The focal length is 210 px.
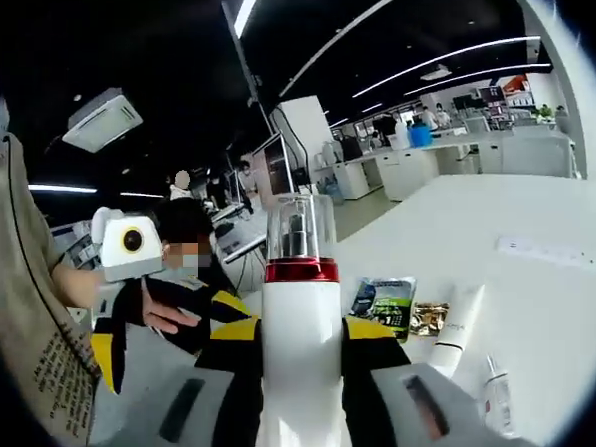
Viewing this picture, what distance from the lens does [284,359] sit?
0.261 ft

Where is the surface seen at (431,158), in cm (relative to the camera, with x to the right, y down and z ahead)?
(166.2, -82.3, 216.1)

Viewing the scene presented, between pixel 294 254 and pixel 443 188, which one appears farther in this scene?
pixel 443 188

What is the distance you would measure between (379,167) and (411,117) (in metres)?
3.095

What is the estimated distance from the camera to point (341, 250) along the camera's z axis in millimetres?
597

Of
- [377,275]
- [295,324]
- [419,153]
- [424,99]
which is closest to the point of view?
[295,324]

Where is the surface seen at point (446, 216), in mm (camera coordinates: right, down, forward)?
(435, -22, 507)

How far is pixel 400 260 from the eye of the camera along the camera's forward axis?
43.1 cm

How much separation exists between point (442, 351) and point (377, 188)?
3880mm

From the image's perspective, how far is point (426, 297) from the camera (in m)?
0.295

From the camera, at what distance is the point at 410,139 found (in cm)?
233.6

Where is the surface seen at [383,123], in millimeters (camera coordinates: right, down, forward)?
(1730, -2055, 3702)

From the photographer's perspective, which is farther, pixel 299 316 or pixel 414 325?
pixel 414 325

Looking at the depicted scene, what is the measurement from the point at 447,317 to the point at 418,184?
255.4 centimetres

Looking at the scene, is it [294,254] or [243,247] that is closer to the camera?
[294,254]

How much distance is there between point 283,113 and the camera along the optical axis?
4.146m

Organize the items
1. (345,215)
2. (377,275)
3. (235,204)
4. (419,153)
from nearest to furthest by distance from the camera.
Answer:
(377,275) → (235,204) → (419,153) → (345,215)

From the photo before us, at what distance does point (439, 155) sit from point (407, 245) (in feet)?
8.555

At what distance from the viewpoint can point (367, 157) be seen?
301.1cm

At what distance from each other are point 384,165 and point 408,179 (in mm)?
441

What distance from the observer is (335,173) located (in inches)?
149.38

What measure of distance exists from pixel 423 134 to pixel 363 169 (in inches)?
61.45

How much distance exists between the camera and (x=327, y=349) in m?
0.082
